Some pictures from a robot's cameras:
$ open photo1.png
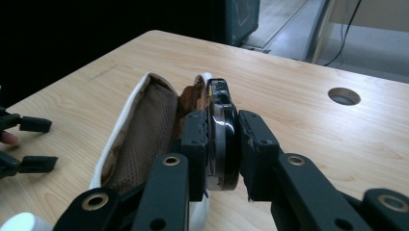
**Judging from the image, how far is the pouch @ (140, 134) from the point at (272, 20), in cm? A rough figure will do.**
239cm

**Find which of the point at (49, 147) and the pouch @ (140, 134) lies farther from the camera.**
The point at (49, 147)

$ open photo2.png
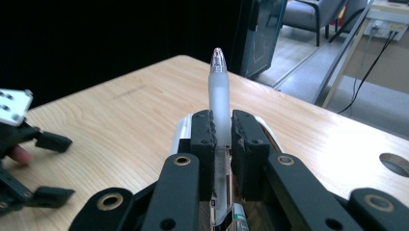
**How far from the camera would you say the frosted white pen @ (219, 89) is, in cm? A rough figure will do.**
11cm

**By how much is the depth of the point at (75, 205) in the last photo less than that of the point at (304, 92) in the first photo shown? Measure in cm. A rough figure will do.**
13cm

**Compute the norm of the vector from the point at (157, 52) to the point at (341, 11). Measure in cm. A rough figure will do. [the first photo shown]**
130cm

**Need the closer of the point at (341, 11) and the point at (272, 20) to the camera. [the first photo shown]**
The point at (341, 11)

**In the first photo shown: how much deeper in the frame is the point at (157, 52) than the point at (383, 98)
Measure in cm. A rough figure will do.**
19cm

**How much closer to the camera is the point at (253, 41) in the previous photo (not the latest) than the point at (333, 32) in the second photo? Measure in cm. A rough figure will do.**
139cm

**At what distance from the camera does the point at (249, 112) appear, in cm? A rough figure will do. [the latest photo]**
42cm

